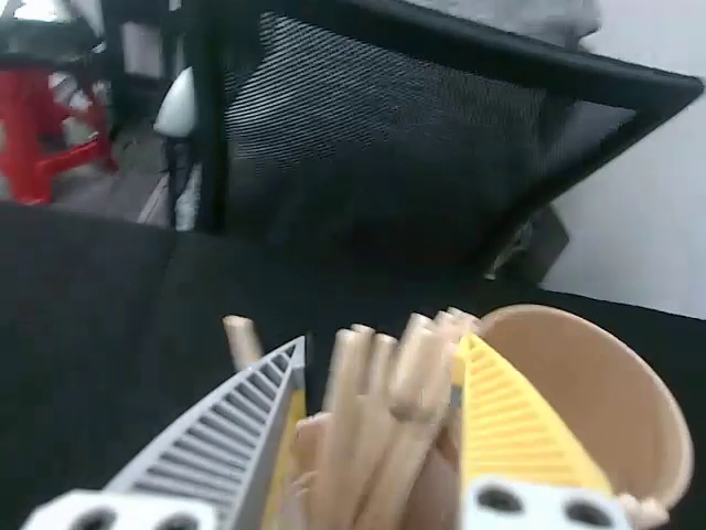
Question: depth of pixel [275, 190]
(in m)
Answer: 0.593 m

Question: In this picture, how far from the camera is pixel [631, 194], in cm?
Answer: 108.5 cm

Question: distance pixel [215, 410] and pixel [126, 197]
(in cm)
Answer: 153.1 cm

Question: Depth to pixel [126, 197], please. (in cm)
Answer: 149.0 cm

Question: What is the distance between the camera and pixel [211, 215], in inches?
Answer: 23.7 in

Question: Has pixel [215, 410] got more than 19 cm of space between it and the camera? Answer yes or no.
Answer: No

